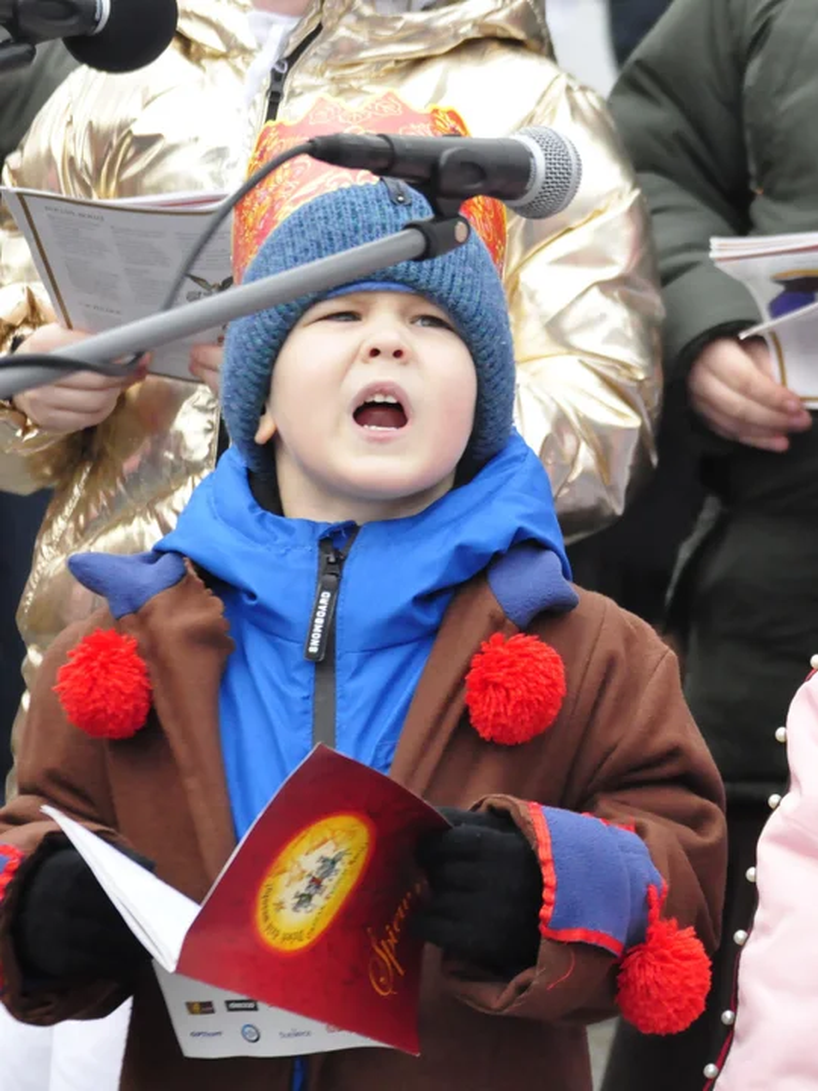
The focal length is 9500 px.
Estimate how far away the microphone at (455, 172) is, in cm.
489.8
